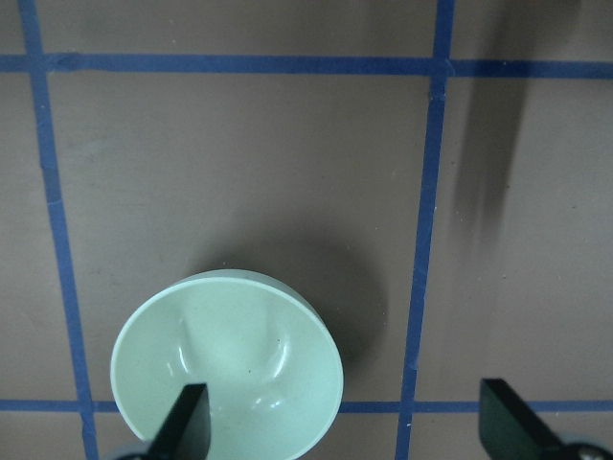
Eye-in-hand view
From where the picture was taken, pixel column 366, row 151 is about 27.5 cm away.
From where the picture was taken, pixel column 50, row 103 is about 26.5 cm away.
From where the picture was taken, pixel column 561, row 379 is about 32.4 cm away.
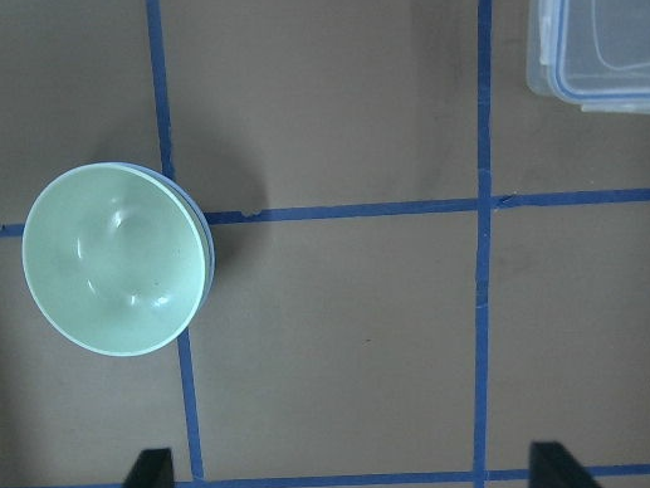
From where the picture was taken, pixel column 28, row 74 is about 43.7 cm away.
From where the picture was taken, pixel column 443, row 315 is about 48.0 cm away.
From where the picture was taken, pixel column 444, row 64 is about 43.8 cm away.
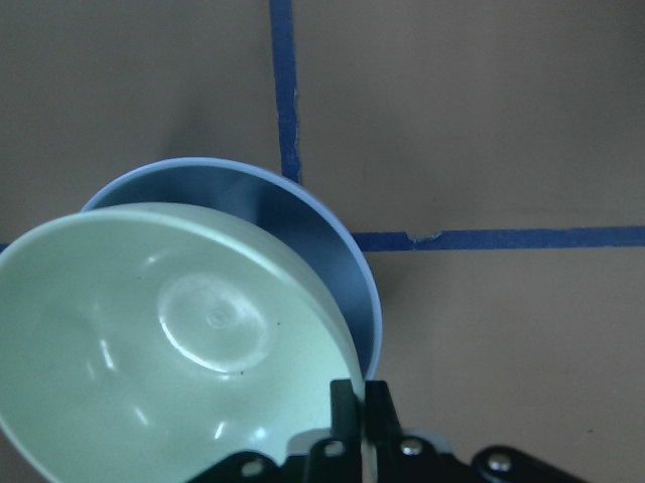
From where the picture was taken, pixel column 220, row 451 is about 20.6 cm away.
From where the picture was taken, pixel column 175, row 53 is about 21.3 cm away.
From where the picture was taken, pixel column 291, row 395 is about 20.3 cm away.
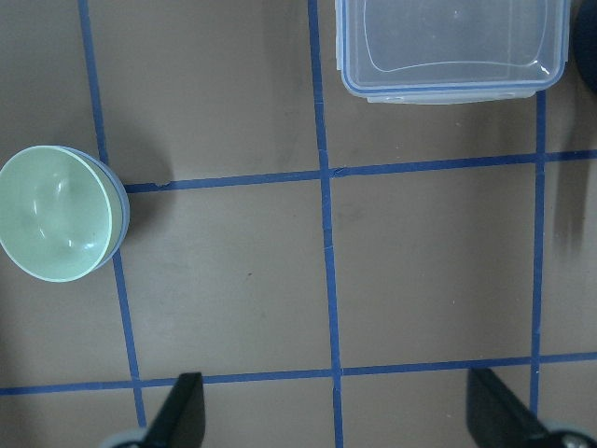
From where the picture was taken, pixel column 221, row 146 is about 48.0 cm away.
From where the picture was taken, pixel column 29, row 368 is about 53.3 cm away.
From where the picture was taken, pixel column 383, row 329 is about 51.2 cm away.
